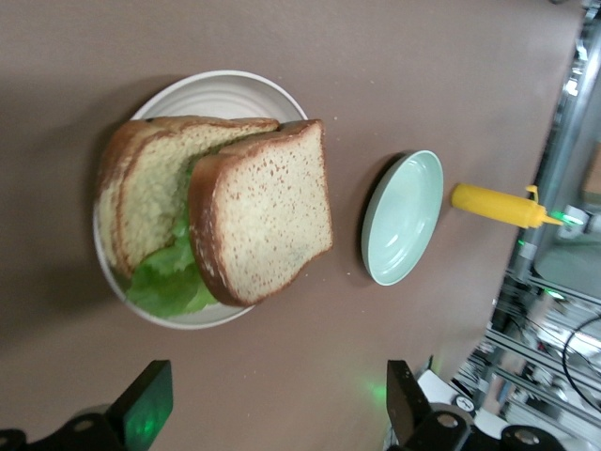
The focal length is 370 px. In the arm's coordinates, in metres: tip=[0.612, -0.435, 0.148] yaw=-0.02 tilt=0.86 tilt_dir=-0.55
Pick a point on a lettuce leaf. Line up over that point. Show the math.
Lettuce leaf: pixel (167, 287)
Spot straight below the gripper: (160, 269)
Error right in the picture ≈ 0.002 m
Error up in the picture ≈ -0.016 m
Picture right, in the arm's axes = (cos(yaw), sin(yaw)) = (cos(-0.02), sin(-0.02)) = (1.000, -0.020)
Picture up, in the arm's axes = (-sin(yaw), cos(yaw)) = (0.020, 1.000)
Move = error right · picture right + error up · picture up = 0.002 · (1.000, -0.020) + (-0.016) · (0.020, 1.000) = (0.002, -0.016) m
Goal = tip + move = (0.612, -0.435) + (0.002, -0.016) = (0.614, -0.451) m
Distance to move = √(0.002² + (-0.016)²) = 0.016 m
Already lined up (within 0.02 m)? 0.016 < 0.02, so yes
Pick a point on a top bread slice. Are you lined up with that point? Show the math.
Top bread slice: pixel (257, 196)
Spot straight below the gripper: (160, 269)
Error right in the picture ≈ 0.064 m
Error up in the picture ≈ 0.039 m
Picture right, in the arm's axes = (cos(yaw), sin(yaw)) = (cos(-0.02), sin(-0.02)) = (1.000, -0.020)
Picture up, in the arm's axes = (-sin(yaw), cos(yaw)) = (0.020, 1.000)
Move = error right · picture right + error up · picture up = 0.064 · (1.000, -0.020) + 0.039 · (0.020, 1.000) = (0.065, 0.038) m
Goal = tip + move = (0.612, -0.435) + (0.065, 0.038) = (0.677, -0.397) m
Distance to move = √(0.065² + 0.038²) = 0.075 m
Lined up (within 0.02 m)? 0.075 ≥ 0.02, so no
